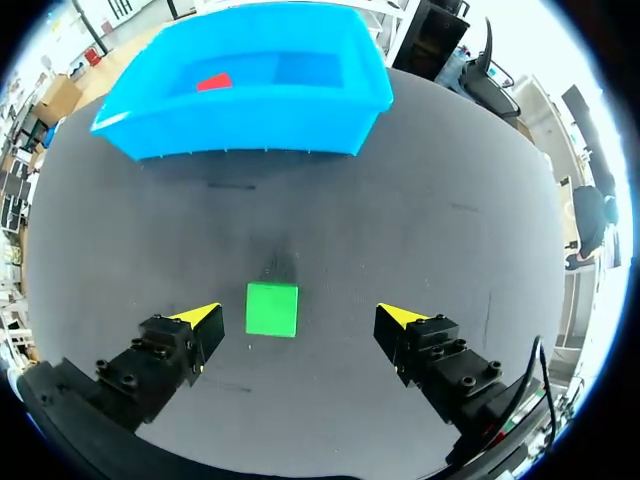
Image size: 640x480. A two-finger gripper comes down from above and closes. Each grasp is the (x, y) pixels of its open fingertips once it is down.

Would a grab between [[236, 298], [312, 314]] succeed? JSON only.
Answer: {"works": true}

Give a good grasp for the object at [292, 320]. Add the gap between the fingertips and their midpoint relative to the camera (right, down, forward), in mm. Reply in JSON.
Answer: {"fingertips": [[237, 301], [313, 306]], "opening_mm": 50, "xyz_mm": [-22, 46, 131]}

